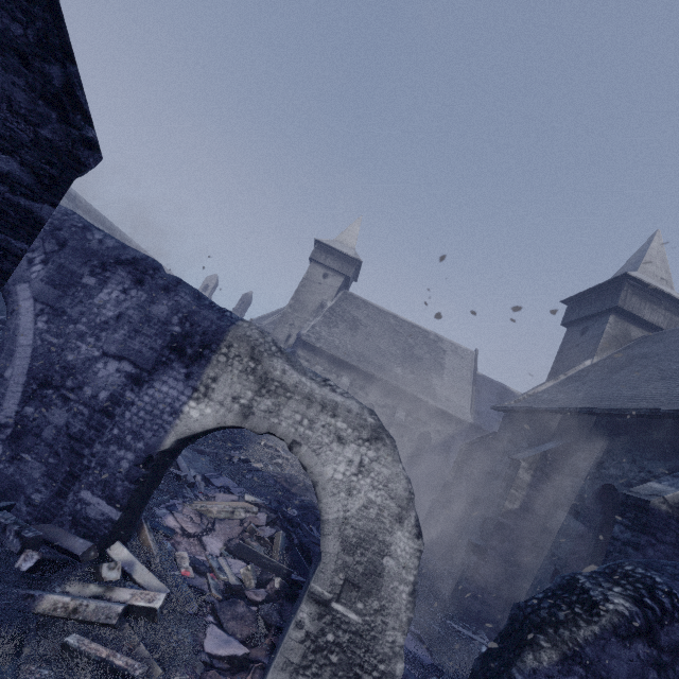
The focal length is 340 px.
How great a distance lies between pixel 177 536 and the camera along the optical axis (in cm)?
701

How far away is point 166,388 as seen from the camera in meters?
5.37

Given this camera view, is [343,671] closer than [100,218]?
Yes

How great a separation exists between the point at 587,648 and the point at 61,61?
24.8 feet

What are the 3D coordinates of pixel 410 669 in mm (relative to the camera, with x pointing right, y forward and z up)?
(1274, 6133, -5970)

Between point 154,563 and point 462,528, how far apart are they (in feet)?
41.9

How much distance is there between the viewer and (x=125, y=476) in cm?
506

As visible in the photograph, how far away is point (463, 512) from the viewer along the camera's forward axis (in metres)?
14.5

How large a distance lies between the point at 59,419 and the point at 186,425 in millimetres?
2078

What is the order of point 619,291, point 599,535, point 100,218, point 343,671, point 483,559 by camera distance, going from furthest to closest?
point 100,218
point 619,291
point 483,559
point 599,535
point 343,671

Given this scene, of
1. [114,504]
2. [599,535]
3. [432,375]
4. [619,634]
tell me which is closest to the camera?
[619,634]

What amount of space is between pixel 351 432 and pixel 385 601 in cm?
219

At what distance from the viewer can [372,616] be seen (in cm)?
445

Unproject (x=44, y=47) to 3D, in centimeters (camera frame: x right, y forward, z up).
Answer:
(-264, 303, 261)

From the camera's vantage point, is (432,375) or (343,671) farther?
(432,375)

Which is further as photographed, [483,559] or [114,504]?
[483,559]

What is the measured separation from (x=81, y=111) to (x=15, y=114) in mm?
510

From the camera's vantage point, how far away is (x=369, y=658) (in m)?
4.34

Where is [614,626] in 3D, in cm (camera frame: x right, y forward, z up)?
(273, 336, -284)

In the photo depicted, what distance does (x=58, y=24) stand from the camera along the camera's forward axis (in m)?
3.07

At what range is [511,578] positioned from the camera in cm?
993

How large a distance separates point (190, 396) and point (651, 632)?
6.13 meters

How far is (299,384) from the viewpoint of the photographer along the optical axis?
5289mm
